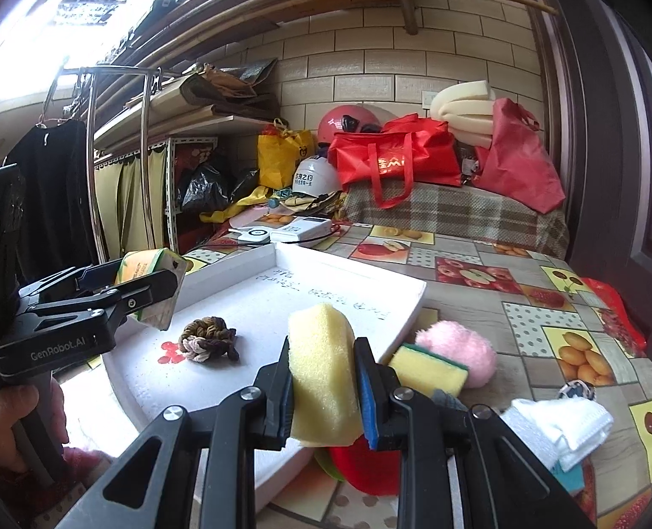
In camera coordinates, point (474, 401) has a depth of 0.178 m.
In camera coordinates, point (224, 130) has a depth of 0.972 m.
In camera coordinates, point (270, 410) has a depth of 0.070 m.
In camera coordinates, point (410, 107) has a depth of 0.920 m.
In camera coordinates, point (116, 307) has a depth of 0.102 m.
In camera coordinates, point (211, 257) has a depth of 0.461 m.
